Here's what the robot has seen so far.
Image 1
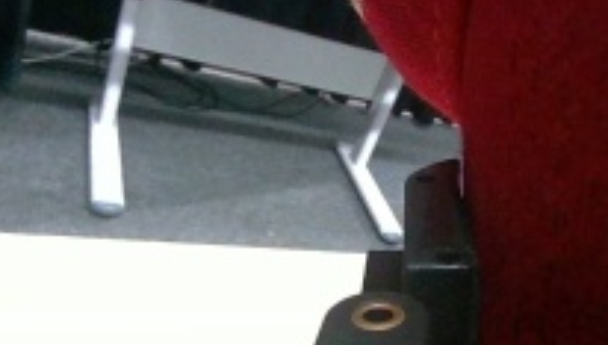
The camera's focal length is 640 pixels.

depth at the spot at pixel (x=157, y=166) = 1.7 m
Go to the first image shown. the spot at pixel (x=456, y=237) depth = 0.1 m
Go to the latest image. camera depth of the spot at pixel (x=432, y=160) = 2.2 m
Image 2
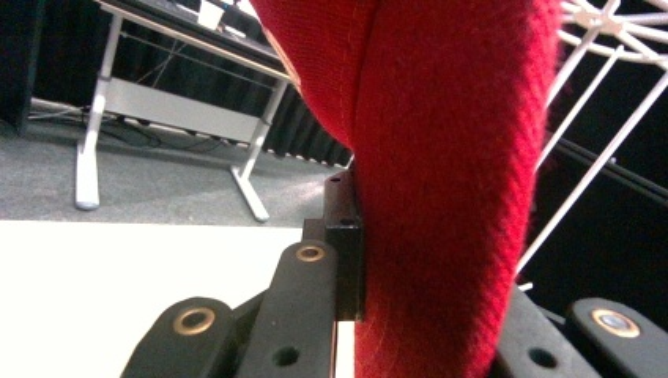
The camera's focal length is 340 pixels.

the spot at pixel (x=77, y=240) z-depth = 0.4 m
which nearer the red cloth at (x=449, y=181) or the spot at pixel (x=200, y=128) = the red cloth at (x=449, y=181)
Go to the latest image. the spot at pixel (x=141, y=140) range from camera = 1.8 m
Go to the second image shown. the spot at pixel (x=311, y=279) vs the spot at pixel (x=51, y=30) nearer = the spot at pixel (x=311, y=279)
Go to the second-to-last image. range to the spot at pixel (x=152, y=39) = 1.7 m
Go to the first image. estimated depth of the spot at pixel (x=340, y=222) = 1.7 m
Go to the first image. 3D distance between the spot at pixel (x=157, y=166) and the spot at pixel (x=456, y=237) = 1.6 m
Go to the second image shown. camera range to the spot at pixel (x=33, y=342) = 0.3 m
